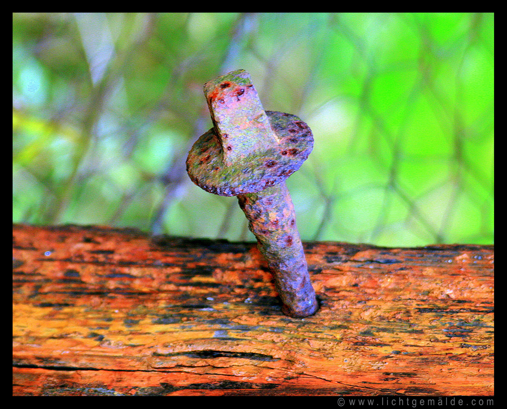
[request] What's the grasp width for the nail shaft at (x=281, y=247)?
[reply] Somewhere near 1 centimetre.
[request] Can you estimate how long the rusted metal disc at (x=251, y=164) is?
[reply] Roughly 3 centimetres.
